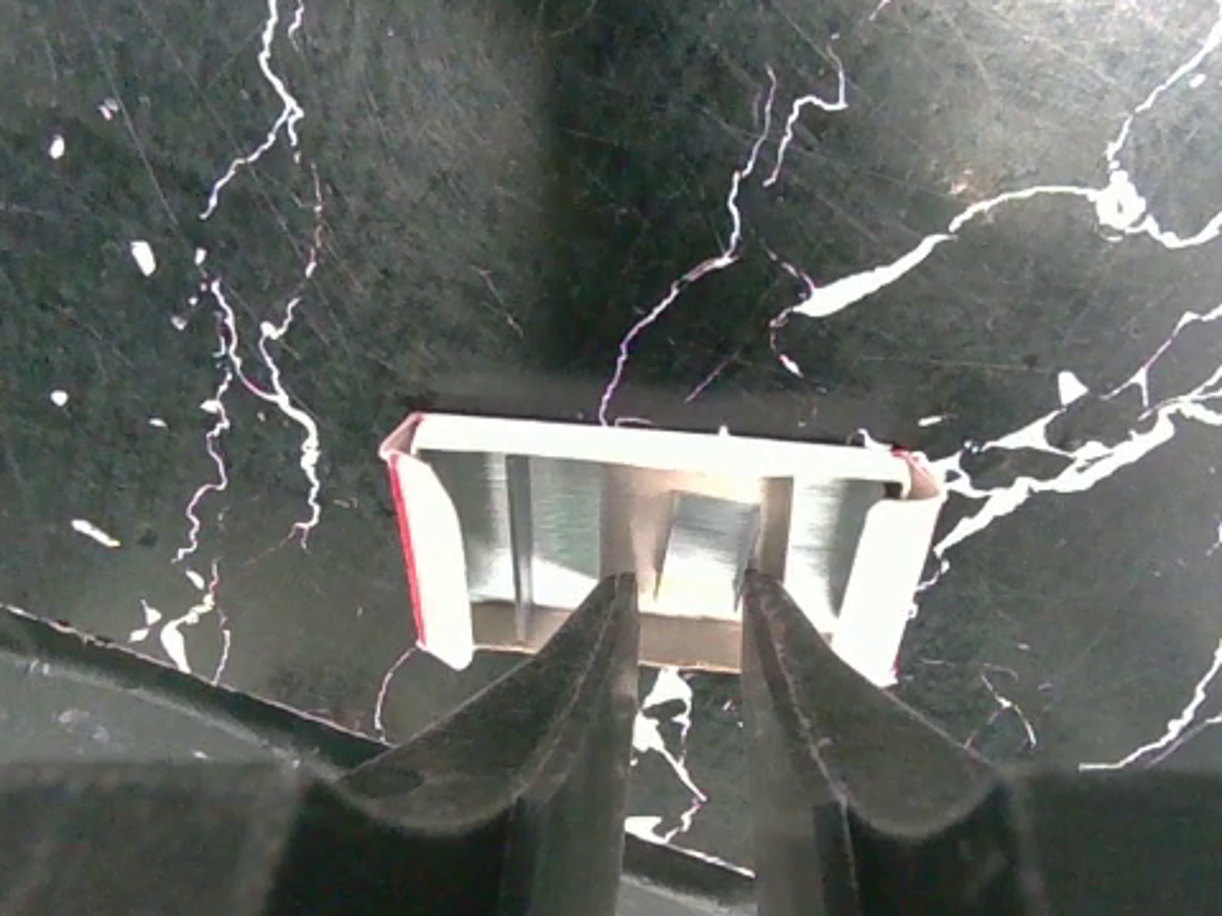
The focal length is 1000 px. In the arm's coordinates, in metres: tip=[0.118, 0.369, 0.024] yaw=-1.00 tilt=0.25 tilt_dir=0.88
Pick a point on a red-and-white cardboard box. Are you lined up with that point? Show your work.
Red-and-white cardboard box: at (519, 509)
Where the gripper would land: (690, 578)
Gap right in the picture ≈ -0.024 m
Gap up in the picture ≈ 0.016 m
Picture right, in the arm's axes = (cos(yaw), sin(yaw)) = (cos(-1.00), sin(-1.00)) = (0.540, -0.841)
Picture up, in the arm's axes = (-sin(yaw), cos(yaw)) = (0.841, 0.540)
Move = gap right × picture right + gap up × picture up = -0.024 × (0.540, -0.841) + 0.016 × (0.841, 0.540) = (0.000, 0.029) m
Target = tip + move = (0.118, 0.369) + (0.000, 0.029) = (0.118, 0.398) m
Length of the move = √(0.000² + 0.029²) = 0.029 m
Lined up (within 0.02 m)? 0.029 ≥ 0.02, so no
